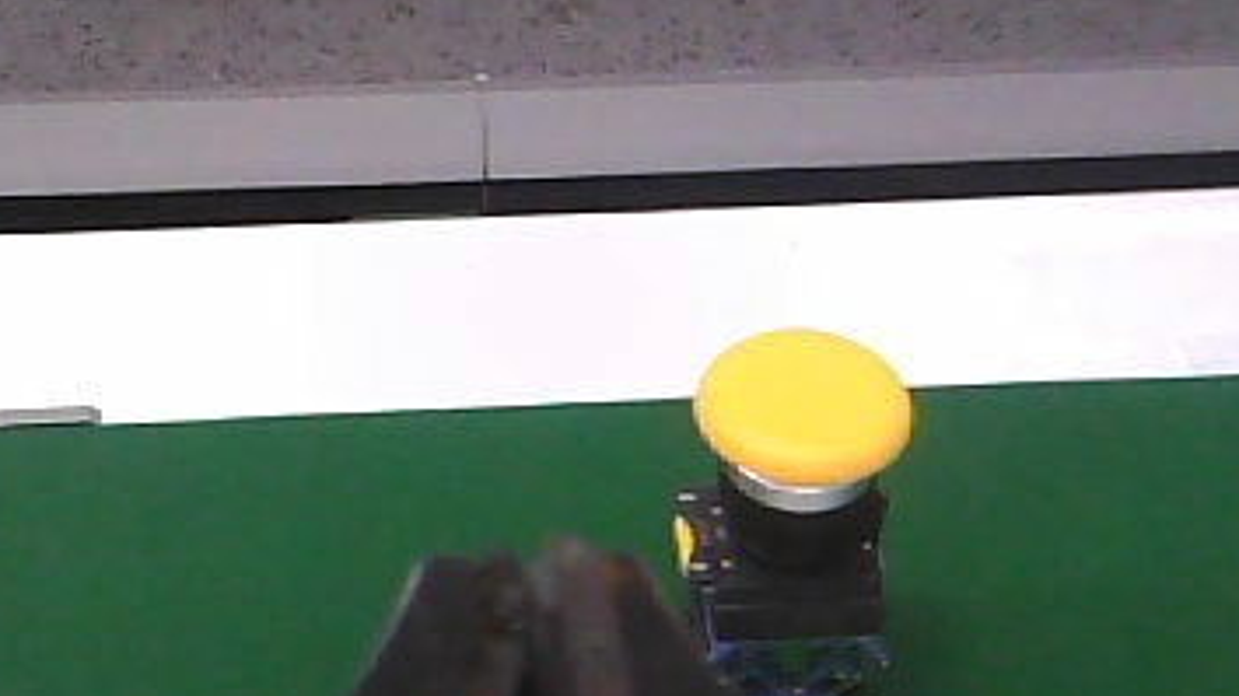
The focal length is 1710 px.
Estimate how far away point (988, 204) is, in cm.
58.3
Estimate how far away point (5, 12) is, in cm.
52.7
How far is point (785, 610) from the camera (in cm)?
32.6
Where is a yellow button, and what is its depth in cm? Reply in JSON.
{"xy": [806, 407], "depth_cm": 31.5}
